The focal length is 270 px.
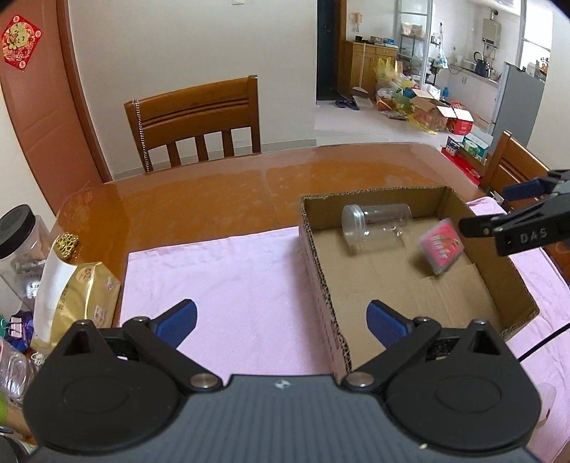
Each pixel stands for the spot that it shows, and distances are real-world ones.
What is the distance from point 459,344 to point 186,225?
1.322 ft

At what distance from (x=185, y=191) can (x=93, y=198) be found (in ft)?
0.78

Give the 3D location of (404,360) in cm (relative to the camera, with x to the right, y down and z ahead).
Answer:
(3.6, 3.6, 6.7)

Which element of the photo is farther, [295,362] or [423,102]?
[423,102]

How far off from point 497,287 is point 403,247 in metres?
0.15

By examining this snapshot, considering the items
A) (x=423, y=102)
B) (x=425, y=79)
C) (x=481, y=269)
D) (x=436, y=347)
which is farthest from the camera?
(x=425, y=79)

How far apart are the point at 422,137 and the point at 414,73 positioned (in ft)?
5.06

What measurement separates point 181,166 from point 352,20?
3828mm

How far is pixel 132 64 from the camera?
1330mm

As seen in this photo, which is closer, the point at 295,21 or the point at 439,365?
the point at 439,365

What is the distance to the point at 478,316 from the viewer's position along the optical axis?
0.861 ft

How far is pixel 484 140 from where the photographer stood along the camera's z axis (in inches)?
55.21

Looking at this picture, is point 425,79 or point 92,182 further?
point 425,79

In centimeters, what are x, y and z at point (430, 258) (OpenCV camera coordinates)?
(19.8, 2.4, 31.5)

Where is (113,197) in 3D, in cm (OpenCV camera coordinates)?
(-35.6, -9.0, 47.4)

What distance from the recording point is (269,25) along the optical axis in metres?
1.39

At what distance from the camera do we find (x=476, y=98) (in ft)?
9.63

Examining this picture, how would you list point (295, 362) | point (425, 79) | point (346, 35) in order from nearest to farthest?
point (295, 362) → point (346, 35) → point (425, 79)

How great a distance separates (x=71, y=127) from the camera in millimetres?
1298

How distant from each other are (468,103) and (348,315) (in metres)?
4.75

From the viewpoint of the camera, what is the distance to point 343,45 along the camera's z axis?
2.94 meters

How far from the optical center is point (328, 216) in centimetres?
36.0

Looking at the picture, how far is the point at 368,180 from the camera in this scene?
0.49m
